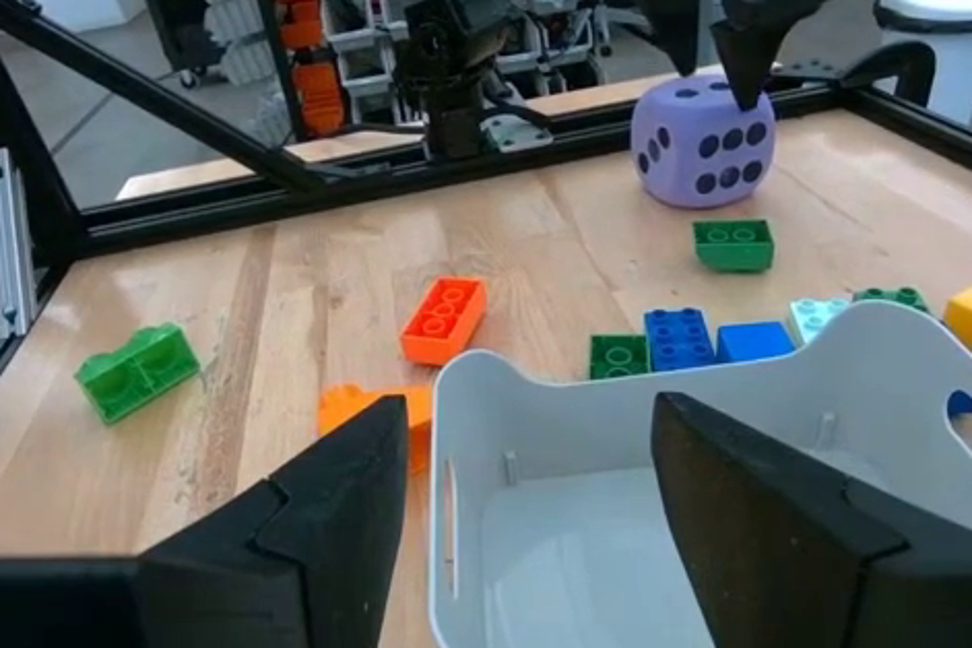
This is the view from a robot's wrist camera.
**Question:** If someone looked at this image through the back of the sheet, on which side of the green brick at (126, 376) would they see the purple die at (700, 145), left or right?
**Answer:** Left.

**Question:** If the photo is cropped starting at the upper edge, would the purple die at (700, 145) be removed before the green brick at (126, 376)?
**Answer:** Yes.

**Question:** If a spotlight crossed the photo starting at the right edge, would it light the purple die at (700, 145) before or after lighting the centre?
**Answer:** Before.

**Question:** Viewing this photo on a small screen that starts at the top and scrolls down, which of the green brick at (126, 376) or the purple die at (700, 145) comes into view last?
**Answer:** The green brick.

